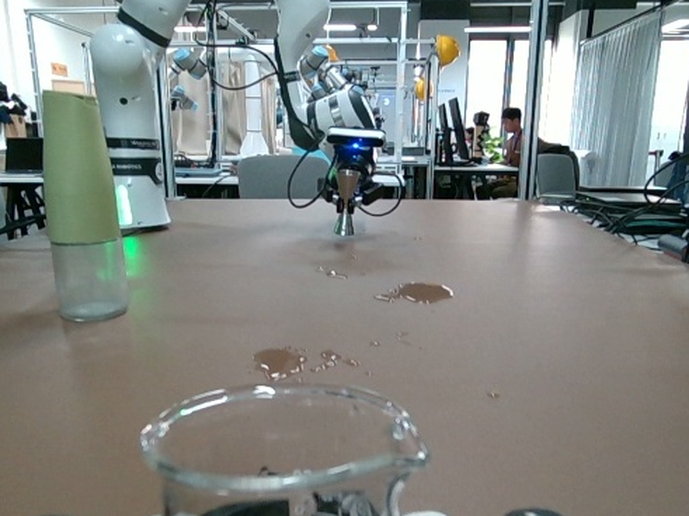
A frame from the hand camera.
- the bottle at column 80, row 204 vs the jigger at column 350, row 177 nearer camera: bottle
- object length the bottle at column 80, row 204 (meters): 0.229
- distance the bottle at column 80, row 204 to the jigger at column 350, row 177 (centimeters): 57.1
